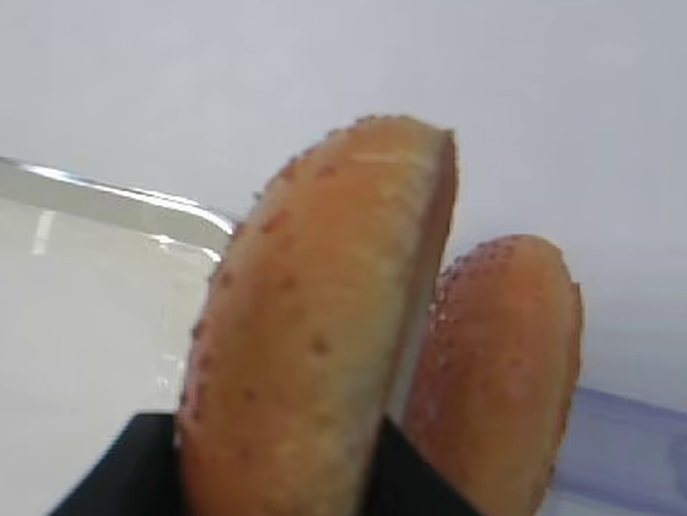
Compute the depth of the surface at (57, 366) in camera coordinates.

approximately 29.4 cm

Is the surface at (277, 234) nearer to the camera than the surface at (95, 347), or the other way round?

the surface at (277, 234)

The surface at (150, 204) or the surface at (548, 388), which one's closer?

the surface at (548, 388)

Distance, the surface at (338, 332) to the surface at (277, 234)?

approximately 1.6 cm

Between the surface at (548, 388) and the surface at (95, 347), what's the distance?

approximately 16.3 cm

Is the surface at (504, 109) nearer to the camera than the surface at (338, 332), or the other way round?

the surface at (338, 332)

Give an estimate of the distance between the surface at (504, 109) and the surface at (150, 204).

approximately 12.3 cm

